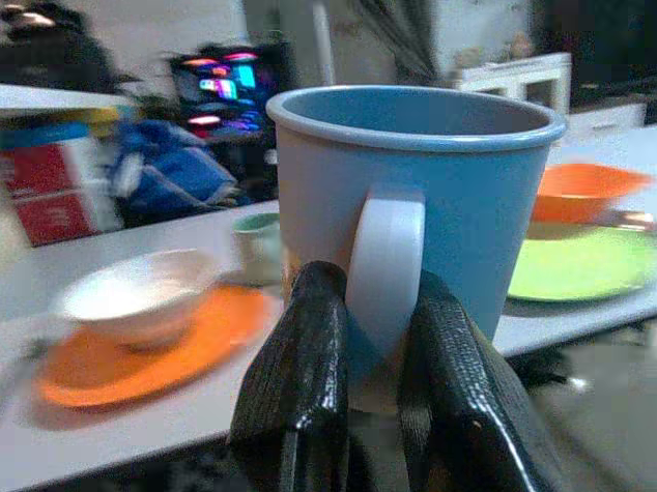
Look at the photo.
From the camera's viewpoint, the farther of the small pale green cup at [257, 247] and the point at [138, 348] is the small pale green cup at [257, 247].
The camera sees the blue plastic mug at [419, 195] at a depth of 89 mm.
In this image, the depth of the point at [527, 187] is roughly 104 mm.
